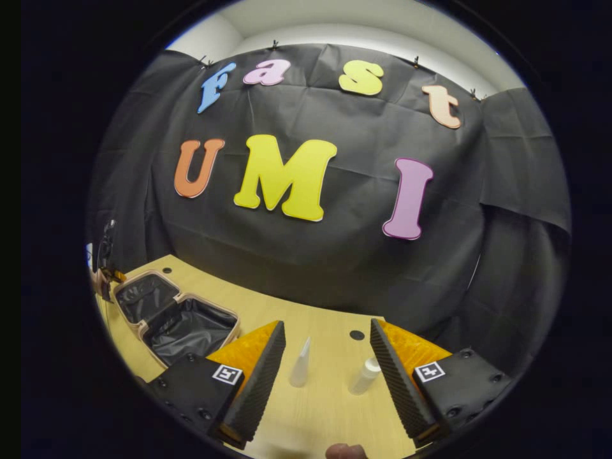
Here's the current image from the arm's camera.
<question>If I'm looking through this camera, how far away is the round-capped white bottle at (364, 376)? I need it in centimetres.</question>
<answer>32.5 centimetres</answer>
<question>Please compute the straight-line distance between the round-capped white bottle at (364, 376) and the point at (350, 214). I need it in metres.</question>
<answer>0.565 metres</answer>
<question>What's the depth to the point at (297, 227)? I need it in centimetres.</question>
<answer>75.5 centimetres</answer>
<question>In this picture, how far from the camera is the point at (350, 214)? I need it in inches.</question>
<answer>27.9 inches</answer>
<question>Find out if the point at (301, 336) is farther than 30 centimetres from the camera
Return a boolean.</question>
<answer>True</answer>
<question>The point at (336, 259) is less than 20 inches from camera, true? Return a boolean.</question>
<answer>False</answer>
